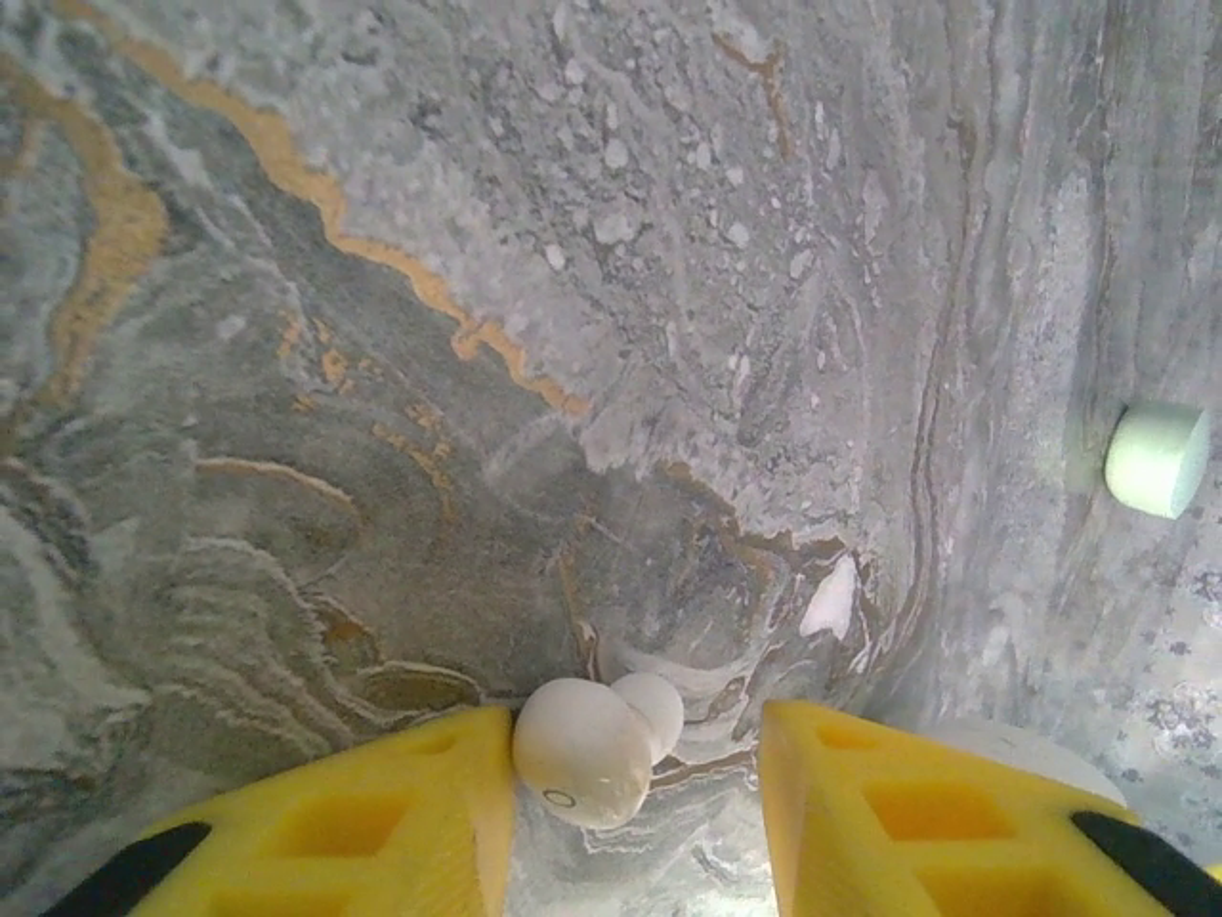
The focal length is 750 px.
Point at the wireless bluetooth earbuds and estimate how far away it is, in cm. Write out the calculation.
Location: (581, 753)
Edge pixels: (599, 682), (599, 828)
Size in the image = 828 - 682 = 146 px
Actual size ≈ 1.8 cm
Distance = focal length * actual size / size in the image = 750 * 1.8 / 146 = 9.2 cm
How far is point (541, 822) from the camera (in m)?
0.10
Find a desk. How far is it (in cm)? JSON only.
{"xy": [380, 287], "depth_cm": 6.7}
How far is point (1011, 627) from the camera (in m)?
0.26
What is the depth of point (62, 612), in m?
0.06
